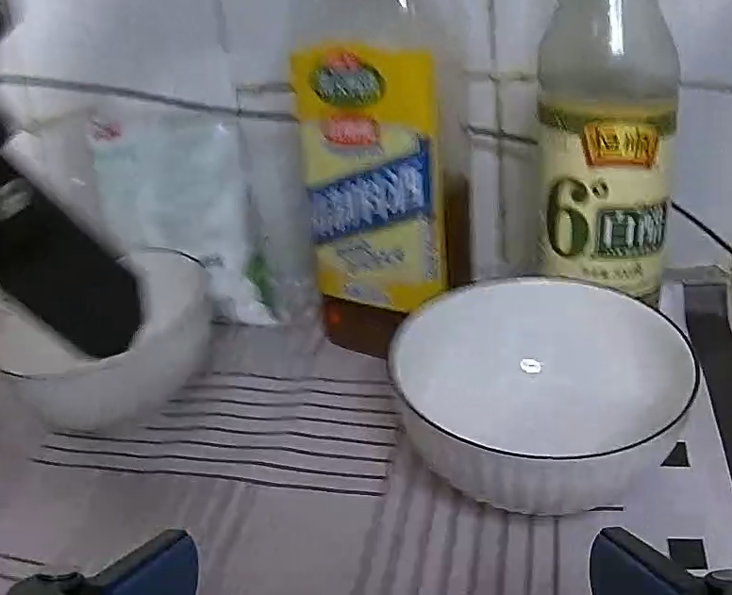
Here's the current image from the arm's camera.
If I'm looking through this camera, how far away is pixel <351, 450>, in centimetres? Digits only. 30.7
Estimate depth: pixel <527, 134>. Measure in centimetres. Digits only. 37.3
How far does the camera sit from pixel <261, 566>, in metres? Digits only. 0.253
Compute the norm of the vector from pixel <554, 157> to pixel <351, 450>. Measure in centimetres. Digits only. 15.7
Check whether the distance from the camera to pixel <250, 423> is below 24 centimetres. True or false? False.
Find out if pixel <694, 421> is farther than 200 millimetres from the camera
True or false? True.
